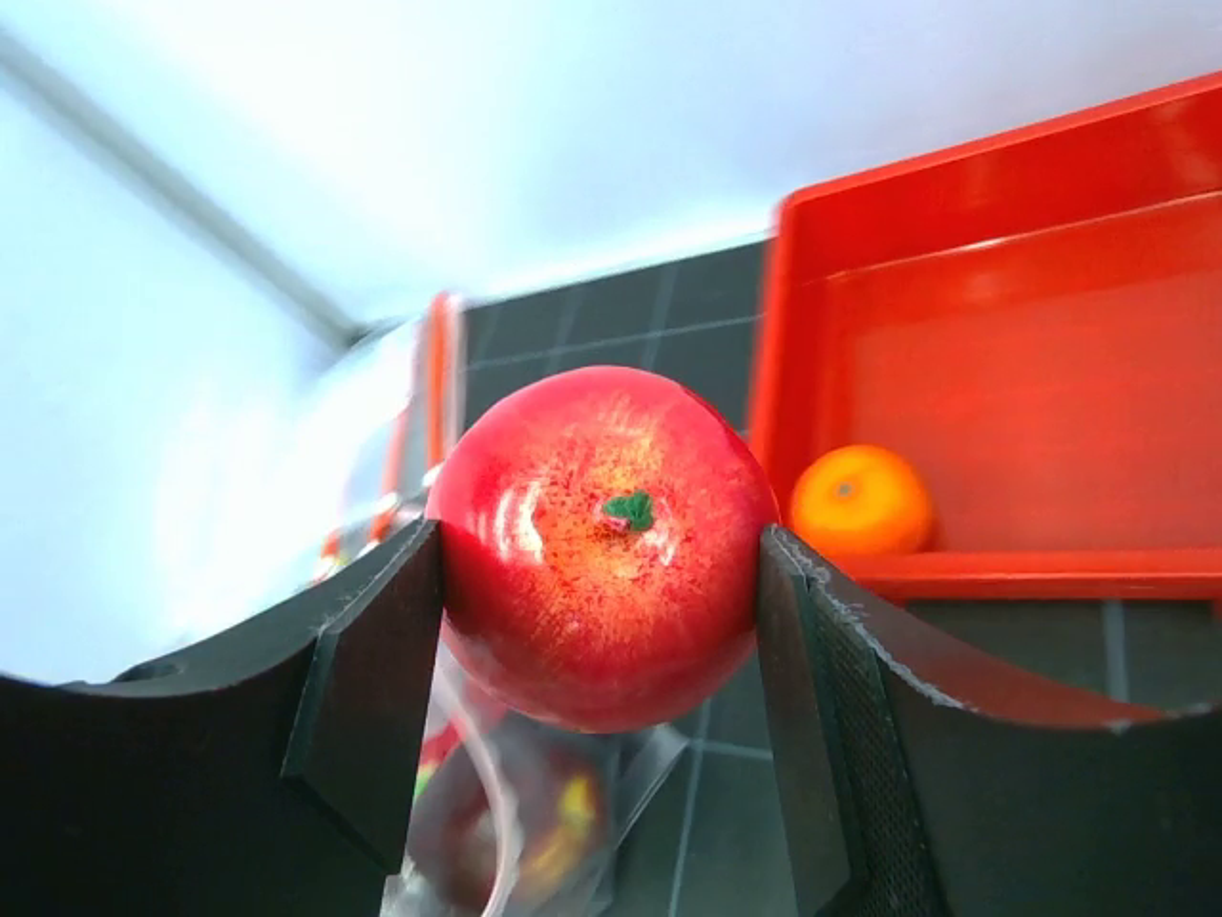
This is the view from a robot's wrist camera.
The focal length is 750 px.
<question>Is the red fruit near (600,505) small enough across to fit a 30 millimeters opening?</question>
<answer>No</answer>
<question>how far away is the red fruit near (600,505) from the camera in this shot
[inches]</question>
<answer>5</answer>
